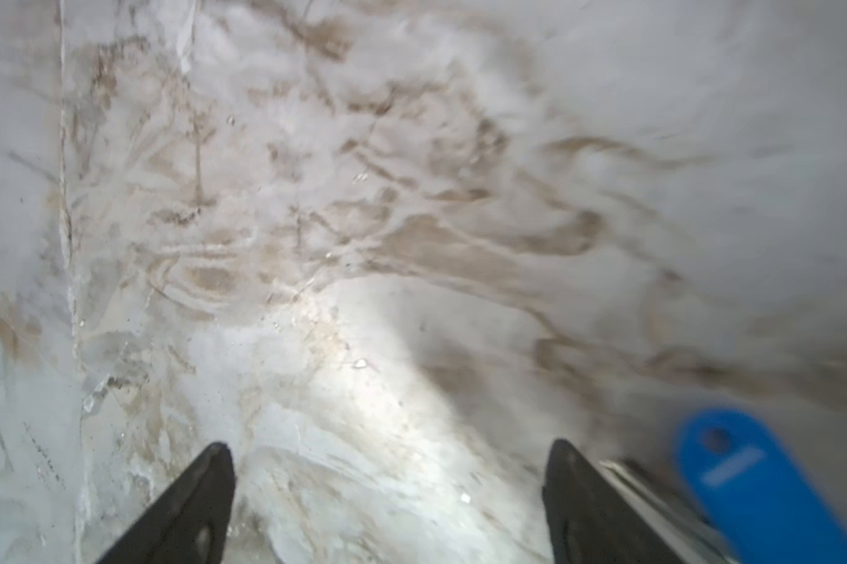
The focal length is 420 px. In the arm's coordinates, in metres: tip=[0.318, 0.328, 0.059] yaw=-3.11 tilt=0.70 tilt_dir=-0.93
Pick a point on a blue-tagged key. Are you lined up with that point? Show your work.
Blue-tagged key: at (805, 561)
Spot straight below the gripper: (439, 409)
Gap right in the image ~ 0.083 m
Gap up in the image ~ -0.018 m
Image right, in the arm's axes = (cos(yaw), sin(yaw)) = (cos(-3.11), sin(-3.11)) = (-1.000, -0.032)
Image up, in the arm's axes = (-sin(yaw), cos(yaw)) = (0.032, -1.000)
Move = gap right * image right + gap up * image up = 0.083 * (-1.000, -0.032) + (-0.018) * (0.032, -1.000) = (-0.084, 0.015) m
Goal = tip + move = (0.318, 0.328) + (-0.084, 0.015) = (0.234, 0.343) m
Distance to move = sqrt((-0.084)**2 + 0.015**2) = 0.085 m
Lined up (within 0.02 m)? 0.085 >= 0.02, so no
